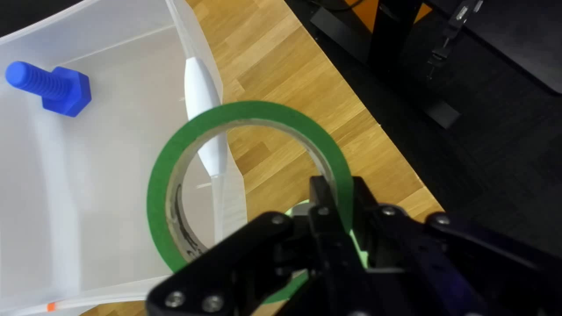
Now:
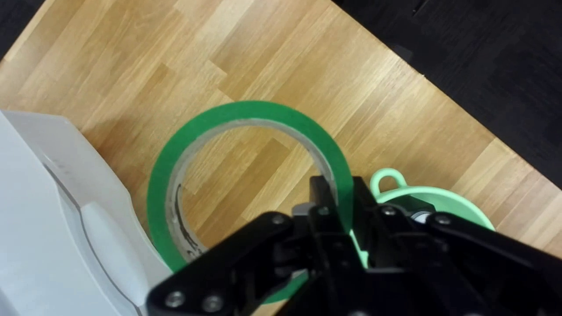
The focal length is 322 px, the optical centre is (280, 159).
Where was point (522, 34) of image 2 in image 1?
out of view
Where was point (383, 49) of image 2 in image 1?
[355, 99]
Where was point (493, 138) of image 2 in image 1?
[423, 186]
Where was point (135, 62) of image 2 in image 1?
hidden
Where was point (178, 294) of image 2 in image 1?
on the gripper
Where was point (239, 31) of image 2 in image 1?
[261, 65]
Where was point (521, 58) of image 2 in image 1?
out of view
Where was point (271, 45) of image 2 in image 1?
[278, 78]
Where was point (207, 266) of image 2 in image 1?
on the gripper
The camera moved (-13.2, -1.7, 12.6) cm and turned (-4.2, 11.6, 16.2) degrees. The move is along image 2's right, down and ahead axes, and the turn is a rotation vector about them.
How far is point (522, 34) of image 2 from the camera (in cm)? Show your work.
Match in image 1: out of view, so can't triangulate
Depth ≈ 116.1 cm
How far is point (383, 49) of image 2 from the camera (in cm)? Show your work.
Match in image 1: (355, 99)
Lens distortion: small
With the camera's turn undone = (355, 99) rotated by (4.2, -11.6, -16.2) degrees = (267, 66)
Shift in x = 267 - 383 = -116 px
Pixels from centre = 267 - 280 = -13 px
Depth = (focal length · move right - pixels from centre · move ahead) / shift = (322 · (-13.2) - (-13) · 12.6) / (-116) = (-4250.4 - (-163.8)) / (-116) = -4086.6 / (-116) = 35.2 cm
